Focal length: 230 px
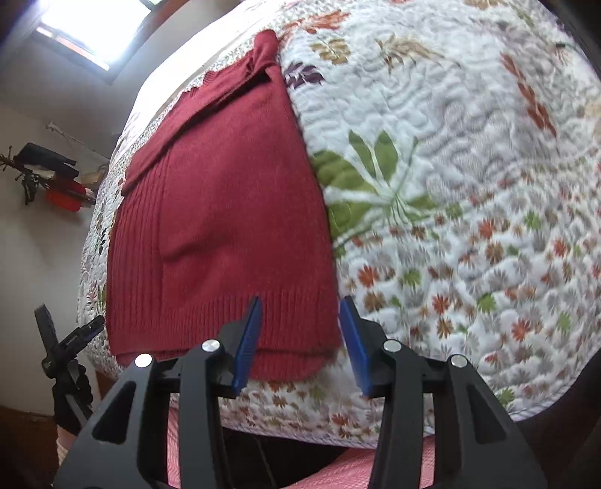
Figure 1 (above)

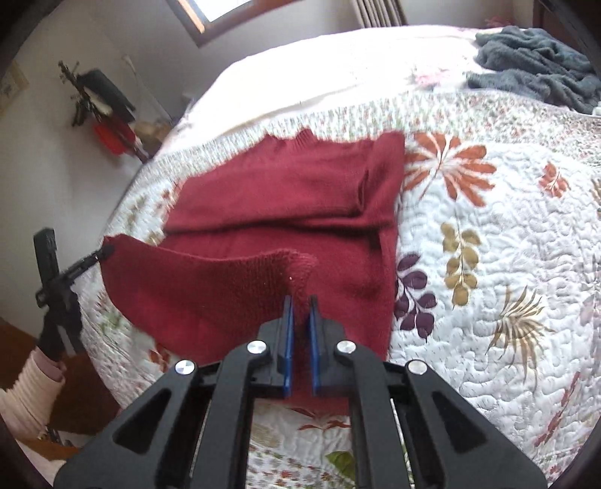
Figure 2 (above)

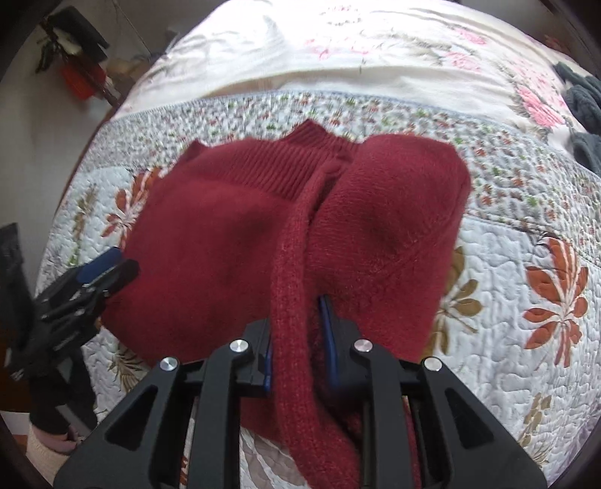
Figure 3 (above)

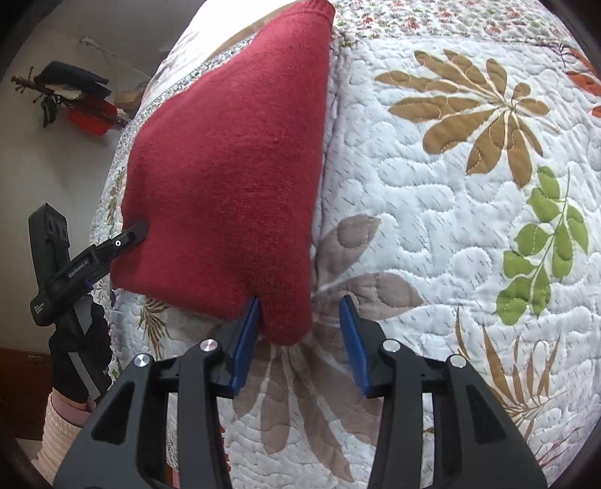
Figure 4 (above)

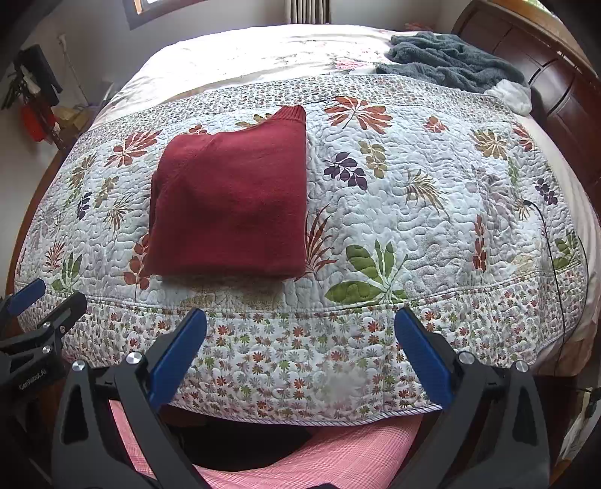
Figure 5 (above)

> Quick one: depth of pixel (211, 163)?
306 millimeters
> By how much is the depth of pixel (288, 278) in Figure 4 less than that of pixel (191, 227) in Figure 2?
272 millimeters
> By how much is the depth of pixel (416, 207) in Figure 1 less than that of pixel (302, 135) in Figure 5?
204 millimeters
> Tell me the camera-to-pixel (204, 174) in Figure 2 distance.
494 millimeters
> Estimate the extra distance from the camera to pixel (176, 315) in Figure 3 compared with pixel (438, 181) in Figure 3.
49 millimeters
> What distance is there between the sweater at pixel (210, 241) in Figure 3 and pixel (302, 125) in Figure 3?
175 millimeters
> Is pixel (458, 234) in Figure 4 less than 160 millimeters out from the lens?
Yes
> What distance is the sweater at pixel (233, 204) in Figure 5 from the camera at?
294 millimeters
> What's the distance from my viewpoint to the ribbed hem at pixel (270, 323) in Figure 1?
172 millimeters
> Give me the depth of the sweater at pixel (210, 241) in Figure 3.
222 millimeters
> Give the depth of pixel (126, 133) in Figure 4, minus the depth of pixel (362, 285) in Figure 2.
233 millimeters
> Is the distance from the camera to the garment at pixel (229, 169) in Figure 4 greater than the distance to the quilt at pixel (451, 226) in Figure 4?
Yes
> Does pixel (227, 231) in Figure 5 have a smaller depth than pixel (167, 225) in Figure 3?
No
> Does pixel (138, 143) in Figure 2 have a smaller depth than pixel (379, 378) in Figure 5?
No
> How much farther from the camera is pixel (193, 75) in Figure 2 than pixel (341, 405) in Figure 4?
1511 millimeters
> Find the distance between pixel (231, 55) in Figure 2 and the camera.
1417 millimeters
